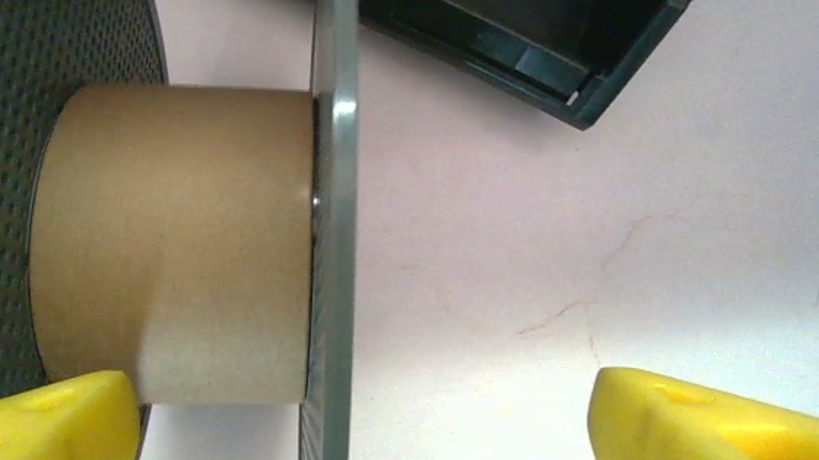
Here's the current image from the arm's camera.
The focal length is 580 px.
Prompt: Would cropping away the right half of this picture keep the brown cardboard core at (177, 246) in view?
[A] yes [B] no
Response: [A] yes

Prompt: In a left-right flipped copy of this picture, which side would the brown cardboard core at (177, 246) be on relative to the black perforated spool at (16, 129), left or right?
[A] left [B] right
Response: [A] left

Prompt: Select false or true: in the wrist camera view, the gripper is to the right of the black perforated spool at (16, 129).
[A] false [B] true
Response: [B] true

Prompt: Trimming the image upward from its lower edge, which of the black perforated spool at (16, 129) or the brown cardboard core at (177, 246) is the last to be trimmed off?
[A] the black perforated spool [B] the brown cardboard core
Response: [A] the black perforated spool

